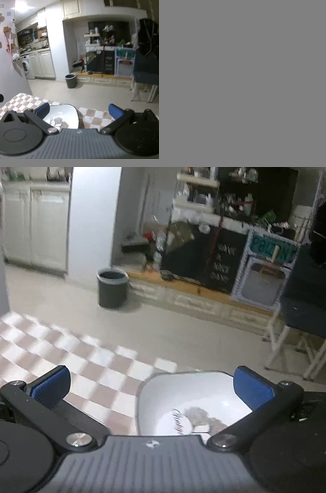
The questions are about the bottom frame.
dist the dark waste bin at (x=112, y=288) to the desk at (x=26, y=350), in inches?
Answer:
About 56.0 in.
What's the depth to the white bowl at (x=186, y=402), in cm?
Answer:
38.8 cm from the camera.
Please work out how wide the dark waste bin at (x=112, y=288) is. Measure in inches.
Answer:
Maybe 9.3 in.
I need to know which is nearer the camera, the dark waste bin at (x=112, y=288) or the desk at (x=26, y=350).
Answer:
The desk, it seems.
